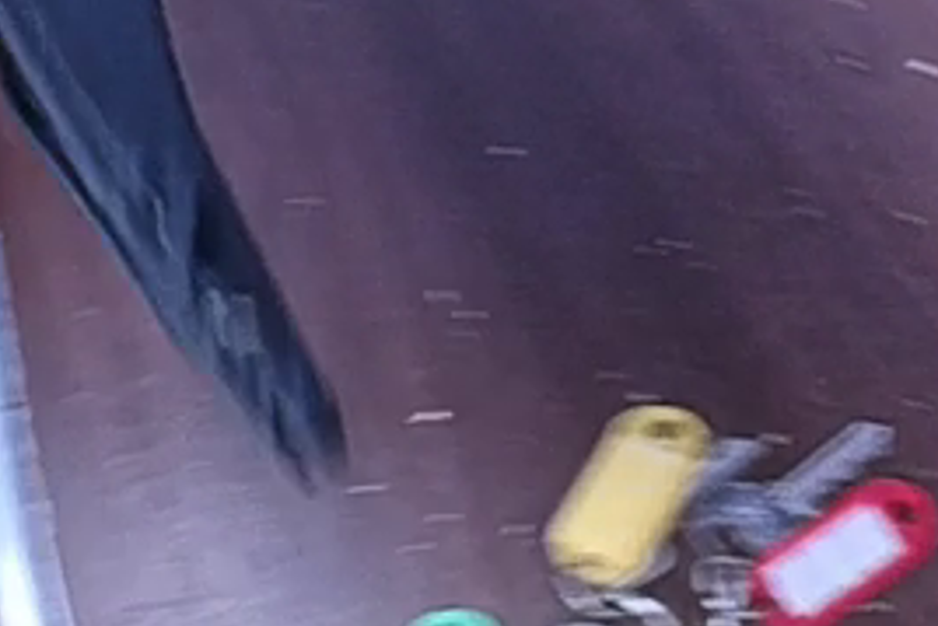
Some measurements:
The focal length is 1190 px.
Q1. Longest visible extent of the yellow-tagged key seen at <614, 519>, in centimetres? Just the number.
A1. 5.0

